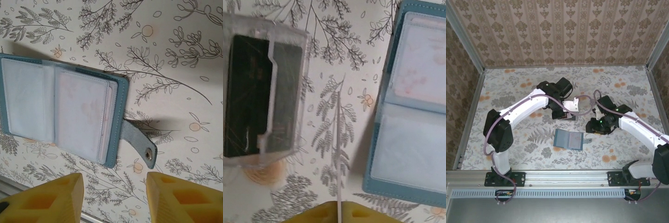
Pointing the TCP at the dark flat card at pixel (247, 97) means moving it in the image up.
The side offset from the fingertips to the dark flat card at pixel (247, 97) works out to 63 mm to the left.
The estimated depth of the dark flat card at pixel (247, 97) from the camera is 172 mm.
